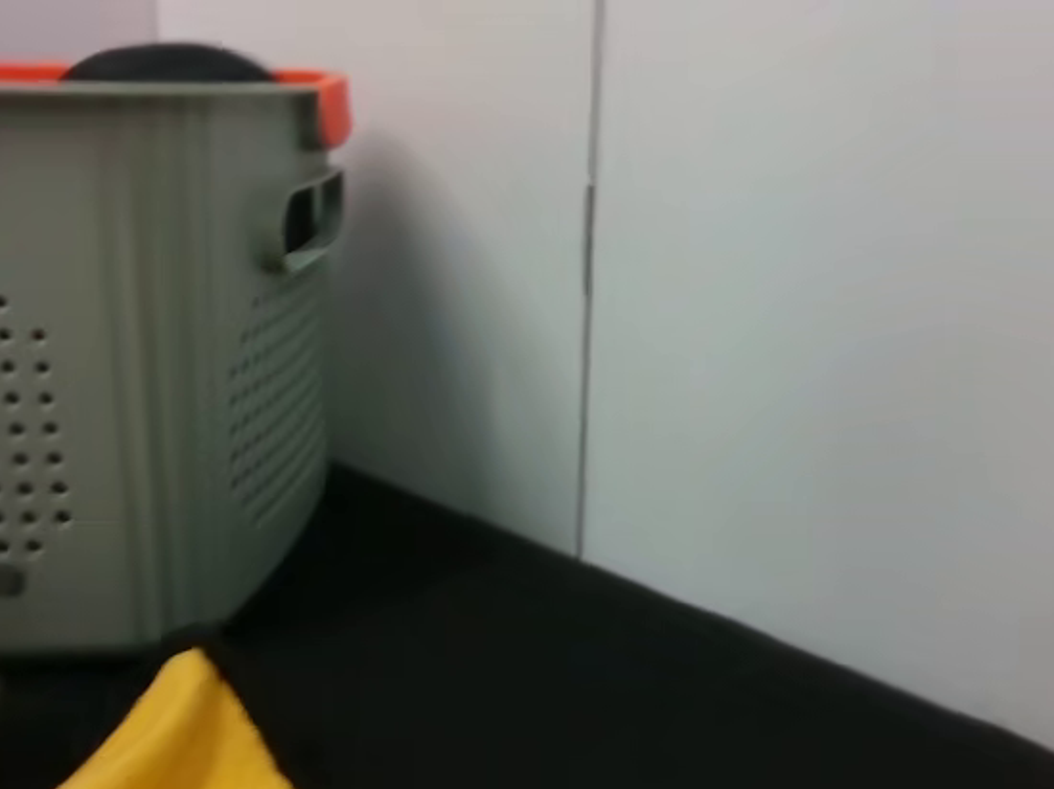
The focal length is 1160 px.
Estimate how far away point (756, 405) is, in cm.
43.7
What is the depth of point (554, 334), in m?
0.505
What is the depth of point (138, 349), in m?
0.370
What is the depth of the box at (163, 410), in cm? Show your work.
Real size ≈ 18.8 cm
Endpoints: (163, 77), (163, 638)
Size in the image = 638 - 77 = 561 px
Distance = focal length × real size / size in the image = 1160 × 18.8 / 561 = 38.9 cm
